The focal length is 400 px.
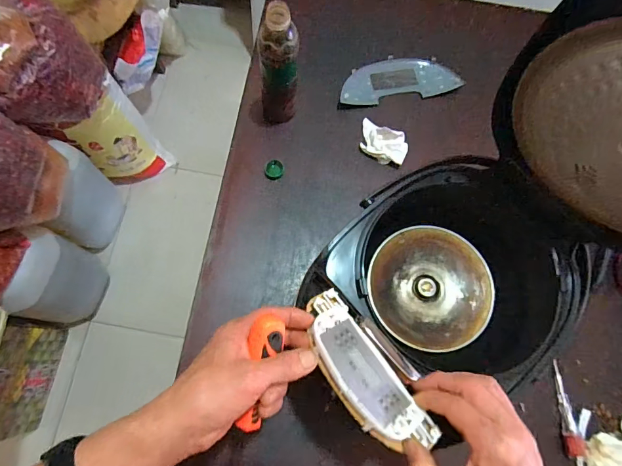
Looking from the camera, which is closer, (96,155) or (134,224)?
(96,155)

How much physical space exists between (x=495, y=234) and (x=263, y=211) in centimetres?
34.8

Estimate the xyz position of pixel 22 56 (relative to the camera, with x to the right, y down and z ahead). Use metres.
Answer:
(-0.635, -0.388, 0.852)

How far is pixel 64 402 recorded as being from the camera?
3.978 feet

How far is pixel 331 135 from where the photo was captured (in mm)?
712

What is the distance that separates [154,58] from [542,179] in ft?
4.687

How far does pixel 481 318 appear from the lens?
56.5 cm

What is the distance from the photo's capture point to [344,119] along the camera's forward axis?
721mm

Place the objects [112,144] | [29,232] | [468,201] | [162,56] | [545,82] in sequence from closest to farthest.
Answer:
[545,82] → [468,201] → [29,232] → [112,144] → [162,56]

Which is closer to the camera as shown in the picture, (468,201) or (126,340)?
(468,201)

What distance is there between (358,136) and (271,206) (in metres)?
0.201

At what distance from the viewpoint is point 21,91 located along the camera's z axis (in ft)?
2.878

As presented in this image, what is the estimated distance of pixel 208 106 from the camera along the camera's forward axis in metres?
1.775

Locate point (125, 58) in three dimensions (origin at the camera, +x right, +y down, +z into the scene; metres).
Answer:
(-0.610, -0.573, 1.291)

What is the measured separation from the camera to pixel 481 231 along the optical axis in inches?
22.66

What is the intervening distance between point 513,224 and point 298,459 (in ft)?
1.393

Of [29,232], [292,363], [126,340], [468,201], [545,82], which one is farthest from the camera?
[126,340]

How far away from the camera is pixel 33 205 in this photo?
0.872 m

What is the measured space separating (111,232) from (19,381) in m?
0.522

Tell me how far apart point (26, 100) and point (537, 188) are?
1041 millimetres

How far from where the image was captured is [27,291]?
3.069 feet

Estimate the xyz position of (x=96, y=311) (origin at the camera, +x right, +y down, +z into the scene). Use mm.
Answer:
(-709, 259, 1290)

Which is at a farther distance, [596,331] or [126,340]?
[126,340]
